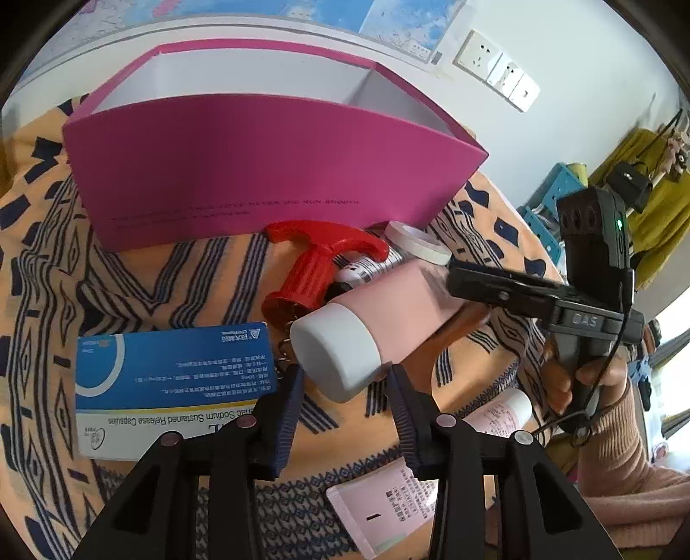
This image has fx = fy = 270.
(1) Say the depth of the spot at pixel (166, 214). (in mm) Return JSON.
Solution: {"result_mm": 129}
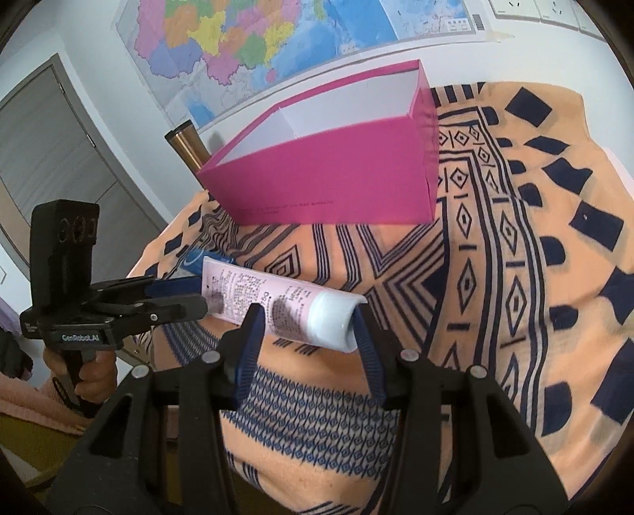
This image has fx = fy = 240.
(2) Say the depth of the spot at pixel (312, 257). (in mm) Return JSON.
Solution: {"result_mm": 244}
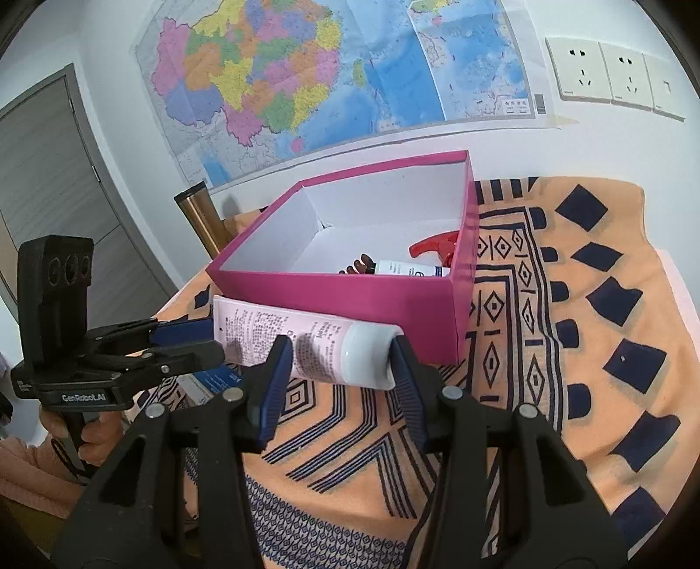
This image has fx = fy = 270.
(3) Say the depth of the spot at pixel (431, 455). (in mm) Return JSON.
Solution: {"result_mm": 156}
